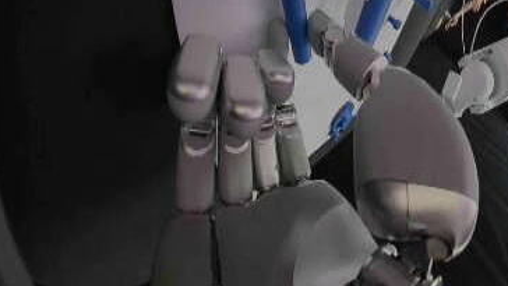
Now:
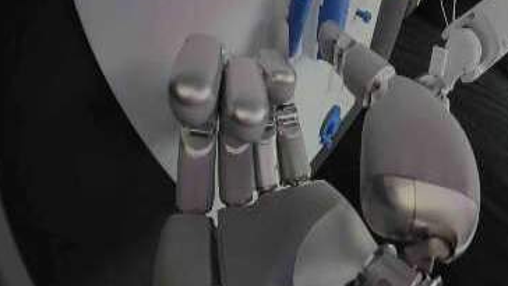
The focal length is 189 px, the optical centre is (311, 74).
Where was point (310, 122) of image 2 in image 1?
[326, 110]
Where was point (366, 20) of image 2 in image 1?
[395, 27]
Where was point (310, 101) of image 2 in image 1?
[331, 89]
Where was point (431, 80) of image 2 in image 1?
[443, 103]
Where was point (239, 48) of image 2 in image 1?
hidden
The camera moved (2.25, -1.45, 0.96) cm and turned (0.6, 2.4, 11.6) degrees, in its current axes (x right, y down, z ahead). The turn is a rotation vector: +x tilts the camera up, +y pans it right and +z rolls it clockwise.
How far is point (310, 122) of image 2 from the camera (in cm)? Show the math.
Match in image 1: (326, 110)
Lens distortion: too large to triangulate
Depth ≈ 29.7 cm
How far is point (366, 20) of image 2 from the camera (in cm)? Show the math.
Match in image 1: (395, 27)
Lens distortion: too large to triangulate
Depth ≈ 25.2 cm
